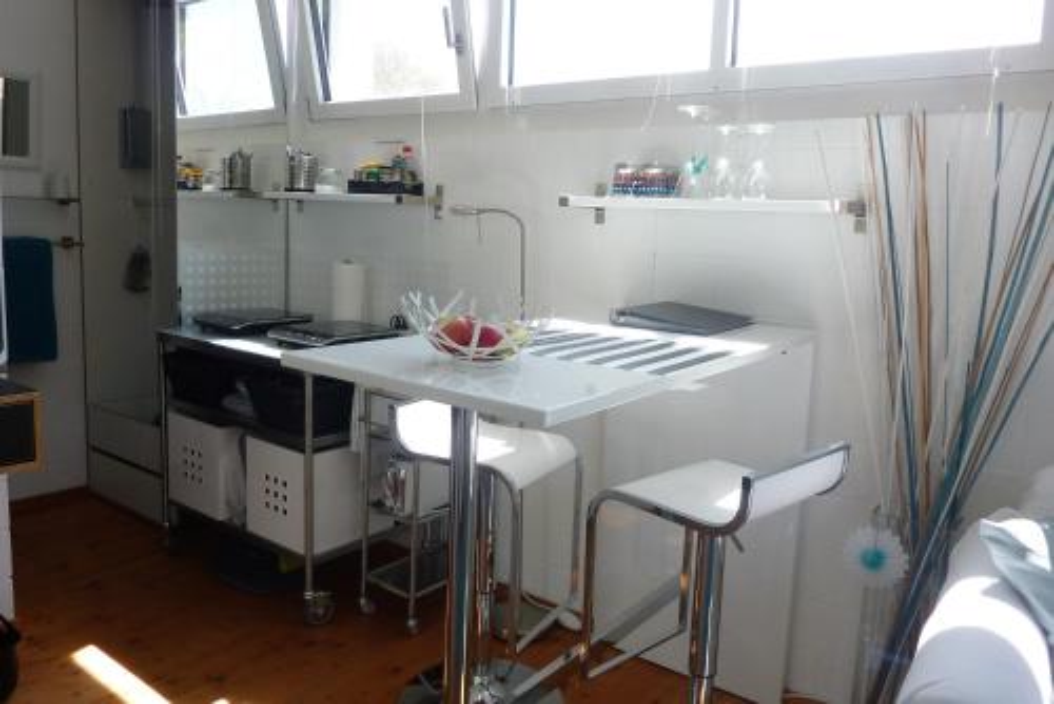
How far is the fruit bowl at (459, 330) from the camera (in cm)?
156.9
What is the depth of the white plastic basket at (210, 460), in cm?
299.4
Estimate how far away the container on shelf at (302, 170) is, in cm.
323.2
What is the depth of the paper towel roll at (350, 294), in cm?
314.3
